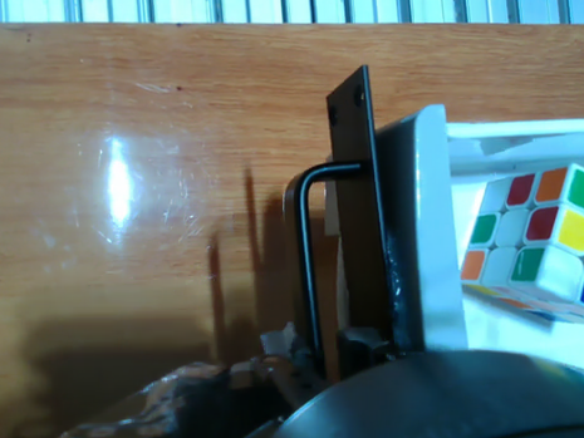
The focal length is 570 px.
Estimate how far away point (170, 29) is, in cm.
36.5
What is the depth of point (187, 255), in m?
0.36
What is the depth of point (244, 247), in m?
0.37
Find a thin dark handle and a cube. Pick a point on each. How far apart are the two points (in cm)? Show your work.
Thin dark handle: pixel (329, 171), depth ≈ 19.0 cm
Cube: pixel (560, 226), depth ≈ 23.1 cm
Offset in the image plane ≈ 10.3 cm
Depth offset = 23.1 - 19.0 = 4.1 cm
Distance = sqrt(offset in the image plane^2 + depth offset^2) = sqrt(10.3^2 + 4.1^2) = 11.1 cm
